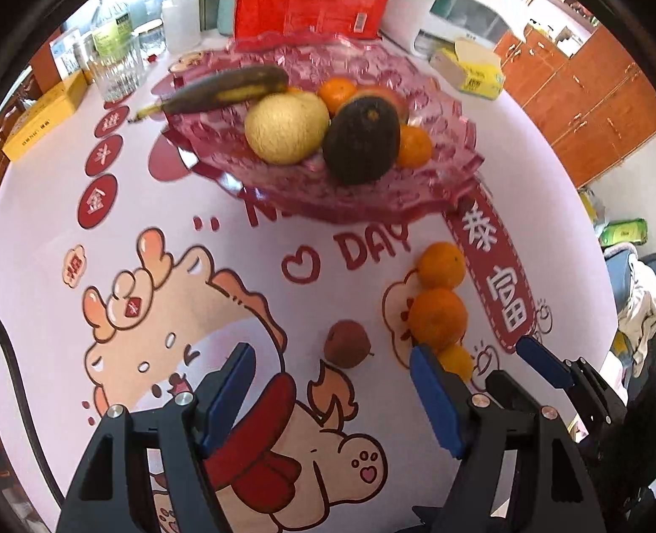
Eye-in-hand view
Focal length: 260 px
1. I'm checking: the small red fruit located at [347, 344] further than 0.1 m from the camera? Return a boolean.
true
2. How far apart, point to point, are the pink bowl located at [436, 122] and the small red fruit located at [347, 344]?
0.233 m
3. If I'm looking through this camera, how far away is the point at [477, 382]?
0.193 m
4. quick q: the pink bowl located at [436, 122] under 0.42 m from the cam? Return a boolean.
true
